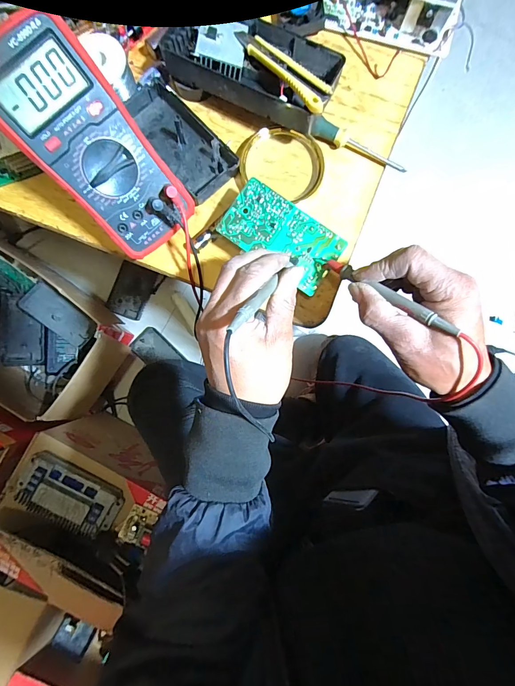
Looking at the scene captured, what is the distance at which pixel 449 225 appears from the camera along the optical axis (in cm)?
96.8

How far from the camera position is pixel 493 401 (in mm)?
267

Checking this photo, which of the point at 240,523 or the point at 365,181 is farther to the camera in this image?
the point at 365,181

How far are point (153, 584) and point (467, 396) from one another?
29.1 cm

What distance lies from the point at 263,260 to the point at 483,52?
3.781 feet

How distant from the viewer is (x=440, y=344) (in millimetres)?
259

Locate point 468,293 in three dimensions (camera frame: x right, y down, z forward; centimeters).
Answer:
(15.1, -3.5, 24.7)

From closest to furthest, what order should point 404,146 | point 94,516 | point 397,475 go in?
1. point 397,475
2. point 94,516
3. point 404,146

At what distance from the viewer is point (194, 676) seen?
23.9cm

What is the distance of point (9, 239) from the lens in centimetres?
89.7

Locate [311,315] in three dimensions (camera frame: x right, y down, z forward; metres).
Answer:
(0.058, -0.029, 0.371)

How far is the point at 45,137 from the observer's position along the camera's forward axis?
277mm

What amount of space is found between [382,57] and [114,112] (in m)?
0.30

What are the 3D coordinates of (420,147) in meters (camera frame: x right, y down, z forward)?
(0.454, -0.544, 0.963)

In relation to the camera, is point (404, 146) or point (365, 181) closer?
point (365, 181)

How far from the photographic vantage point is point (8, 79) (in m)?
0.26

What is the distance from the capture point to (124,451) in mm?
710

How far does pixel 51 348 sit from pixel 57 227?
0.49m

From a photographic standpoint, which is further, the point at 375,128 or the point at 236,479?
the point at 375,128

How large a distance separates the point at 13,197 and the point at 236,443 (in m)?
0.36

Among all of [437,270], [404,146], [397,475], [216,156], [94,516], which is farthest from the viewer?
[404,146]

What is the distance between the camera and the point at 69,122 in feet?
0.92

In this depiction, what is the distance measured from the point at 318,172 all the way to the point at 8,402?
766 millimetres
